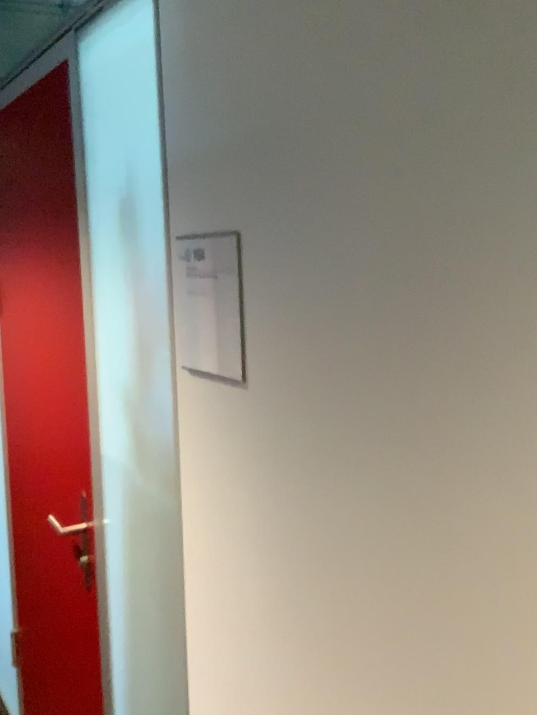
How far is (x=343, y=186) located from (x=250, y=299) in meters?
0.27

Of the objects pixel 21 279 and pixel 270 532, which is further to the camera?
pixel 21 279

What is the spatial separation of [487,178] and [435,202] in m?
0.08

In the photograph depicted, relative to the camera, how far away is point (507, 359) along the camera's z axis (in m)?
0.74

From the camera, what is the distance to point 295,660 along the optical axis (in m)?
1.15

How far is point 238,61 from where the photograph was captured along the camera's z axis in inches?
45.1

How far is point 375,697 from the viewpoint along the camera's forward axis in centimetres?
98

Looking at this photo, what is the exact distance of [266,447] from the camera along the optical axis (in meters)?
1.17

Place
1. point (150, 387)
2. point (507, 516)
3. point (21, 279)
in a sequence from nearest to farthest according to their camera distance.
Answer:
point (507, 516) → point (150, 387) → point (21, 279)

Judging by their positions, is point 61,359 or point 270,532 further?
point 61,359

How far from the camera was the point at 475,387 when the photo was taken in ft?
2.58

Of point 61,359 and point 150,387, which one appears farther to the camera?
point 61,359

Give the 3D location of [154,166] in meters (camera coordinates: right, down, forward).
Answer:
(-0.19, -0.32, 1.45)

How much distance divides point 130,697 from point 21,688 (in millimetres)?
1057

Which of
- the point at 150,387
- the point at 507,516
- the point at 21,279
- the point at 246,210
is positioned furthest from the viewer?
the point at 21,279

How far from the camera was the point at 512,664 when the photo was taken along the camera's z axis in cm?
77

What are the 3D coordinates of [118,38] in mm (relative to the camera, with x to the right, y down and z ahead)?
(-272, -578, 1559)

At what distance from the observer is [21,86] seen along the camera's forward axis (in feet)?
7.59

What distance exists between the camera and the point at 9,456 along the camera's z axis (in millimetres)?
2797

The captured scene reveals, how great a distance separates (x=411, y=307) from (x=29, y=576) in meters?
2.00

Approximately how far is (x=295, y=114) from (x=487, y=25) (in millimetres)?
339

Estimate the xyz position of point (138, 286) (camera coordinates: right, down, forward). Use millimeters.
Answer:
(-235, -127, 1570)

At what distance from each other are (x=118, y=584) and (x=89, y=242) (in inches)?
27.9
